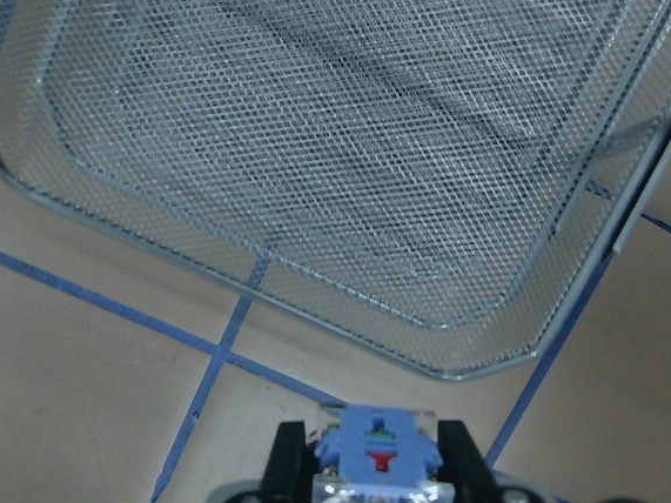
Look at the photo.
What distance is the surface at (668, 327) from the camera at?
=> ~43.4 centimetres.
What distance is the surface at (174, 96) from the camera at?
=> ~36.9 centimetres.
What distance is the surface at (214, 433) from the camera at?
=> ~44.7 centimetres.
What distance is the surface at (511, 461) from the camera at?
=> ~45.5 centimetres.
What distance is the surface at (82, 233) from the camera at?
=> ~41.3 centimetres.
